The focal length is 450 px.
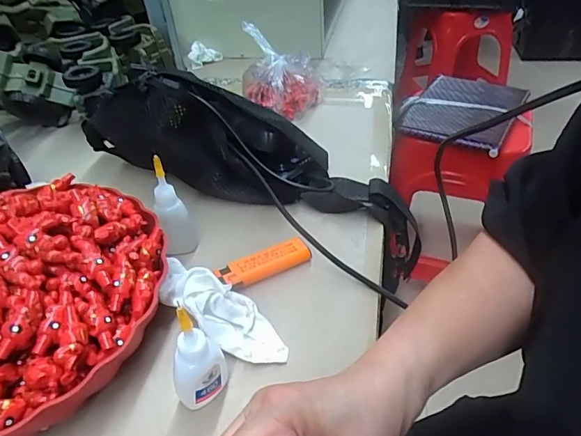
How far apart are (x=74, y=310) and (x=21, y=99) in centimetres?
41.2

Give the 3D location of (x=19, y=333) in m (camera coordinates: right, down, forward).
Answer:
(-0.153, 0.066, 0.254)

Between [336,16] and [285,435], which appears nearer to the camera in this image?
[285,435]

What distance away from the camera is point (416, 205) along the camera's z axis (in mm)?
1464

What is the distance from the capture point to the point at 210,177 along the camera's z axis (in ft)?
1.44

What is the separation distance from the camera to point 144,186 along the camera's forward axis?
535 millimetres

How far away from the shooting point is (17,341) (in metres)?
0.25

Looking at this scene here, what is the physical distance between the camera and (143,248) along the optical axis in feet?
1.09

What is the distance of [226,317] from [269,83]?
0.35 meters

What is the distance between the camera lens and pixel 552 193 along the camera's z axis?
0.28 meters

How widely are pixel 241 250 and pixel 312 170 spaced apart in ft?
0.36

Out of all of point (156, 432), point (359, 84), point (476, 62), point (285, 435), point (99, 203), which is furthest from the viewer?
point (476, 62)

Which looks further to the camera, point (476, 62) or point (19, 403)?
point (476, 62)

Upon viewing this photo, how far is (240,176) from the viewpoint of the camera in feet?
1.41

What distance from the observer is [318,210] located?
0.43 metres

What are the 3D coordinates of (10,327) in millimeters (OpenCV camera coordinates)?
(-158, 61, 252)

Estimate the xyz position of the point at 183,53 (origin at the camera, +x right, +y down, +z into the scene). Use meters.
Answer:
(-0.195, -0.300, 0.817)

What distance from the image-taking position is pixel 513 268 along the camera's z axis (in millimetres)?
303

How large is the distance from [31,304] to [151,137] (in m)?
0.21

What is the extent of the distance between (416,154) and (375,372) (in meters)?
0.85

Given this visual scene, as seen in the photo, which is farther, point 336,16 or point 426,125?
point 426,125

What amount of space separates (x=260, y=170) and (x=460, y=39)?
1697 mm

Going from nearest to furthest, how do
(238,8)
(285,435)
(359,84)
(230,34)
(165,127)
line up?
(285,435) < (165,127) < (359,84) < (238,8) < (230,34)
